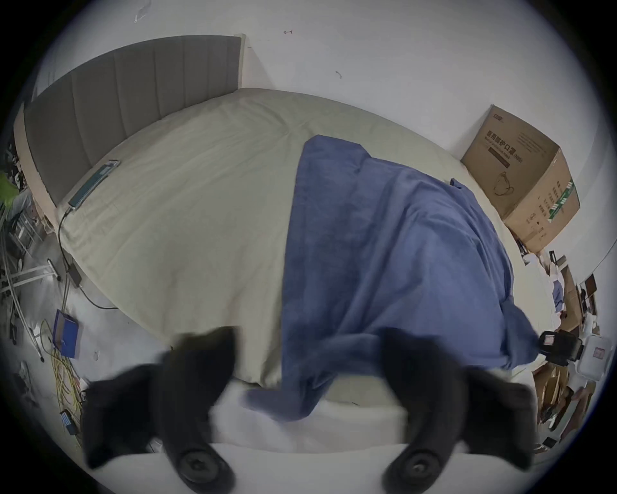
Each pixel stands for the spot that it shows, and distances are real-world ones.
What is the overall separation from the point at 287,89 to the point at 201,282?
118.7 cm

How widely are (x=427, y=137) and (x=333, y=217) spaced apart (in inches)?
44.42

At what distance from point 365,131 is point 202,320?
670 mm

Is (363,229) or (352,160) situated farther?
(352,160)

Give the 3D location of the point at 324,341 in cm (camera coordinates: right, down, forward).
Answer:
(1.4, 8.2, 14.7)

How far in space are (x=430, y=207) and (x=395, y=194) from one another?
8.3 cm

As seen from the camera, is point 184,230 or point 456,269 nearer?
point 184,230

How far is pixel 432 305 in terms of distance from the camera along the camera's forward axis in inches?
7.47

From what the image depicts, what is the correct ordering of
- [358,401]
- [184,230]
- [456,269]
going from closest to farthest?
[358,401] < [184,230] < [456,269]

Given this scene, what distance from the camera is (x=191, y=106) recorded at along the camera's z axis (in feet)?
1.664

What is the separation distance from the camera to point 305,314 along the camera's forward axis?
16.7cm

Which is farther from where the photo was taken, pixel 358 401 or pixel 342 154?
pixel 342 154

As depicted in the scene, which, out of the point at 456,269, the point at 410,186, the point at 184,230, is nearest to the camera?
the point at 184,230

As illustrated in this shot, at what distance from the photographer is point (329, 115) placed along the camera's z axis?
55.9cm

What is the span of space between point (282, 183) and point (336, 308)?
201mm

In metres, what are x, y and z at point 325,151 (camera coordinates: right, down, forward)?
(0.036, -0.205, 0.354)

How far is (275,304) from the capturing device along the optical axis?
0.170 metres

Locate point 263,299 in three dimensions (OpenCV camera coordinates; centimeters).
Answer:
(-4.4, 5.0, 17.0)

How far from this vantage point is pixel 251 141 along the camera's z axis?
0.342 m

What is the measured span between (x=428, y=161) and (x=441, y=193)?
0.269 meters

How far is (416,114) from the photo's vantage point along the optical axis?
30.13 inches

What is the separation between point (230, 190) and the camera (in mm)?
245

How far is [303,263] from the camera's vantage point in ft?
0.653
